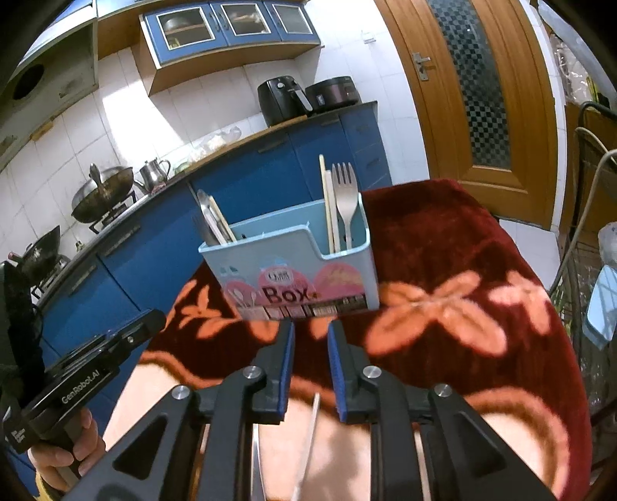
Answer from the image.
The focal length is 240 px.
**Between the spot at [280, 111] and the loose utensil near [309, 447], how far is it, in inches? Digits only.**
52

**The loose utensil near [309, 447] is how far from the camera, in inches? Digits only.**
6

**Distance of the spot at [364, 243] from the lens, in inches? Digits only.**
10

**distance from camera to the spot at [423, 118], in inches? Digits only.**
42

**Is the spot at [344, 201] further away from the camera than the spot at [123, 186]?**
No.

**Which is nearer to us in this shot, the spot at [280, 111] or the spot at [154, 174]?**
spot at [154, 174]

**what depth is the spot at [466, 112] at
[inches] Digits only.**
34

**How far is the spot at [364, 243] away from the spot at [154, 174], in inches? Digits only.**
43

